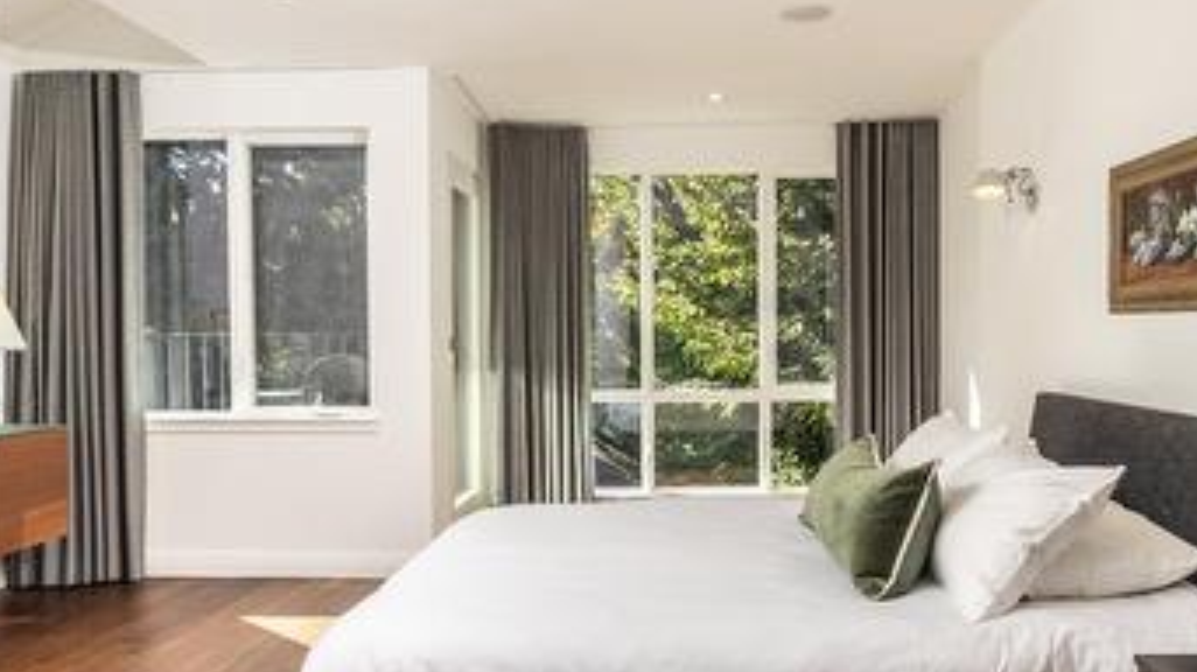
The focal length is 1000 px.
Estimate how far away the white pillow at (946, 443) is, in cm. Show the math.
Edges: (885, 462), (1007, 429)
True size ~ 40.2 cm
Size in pixels = sqrt((1007 - 885)**2 + (462 - 429)**2) = 126 px
Distance = focal length * true size / size in pixels = 1000 * 40.2 / 126 = 319.0 cm
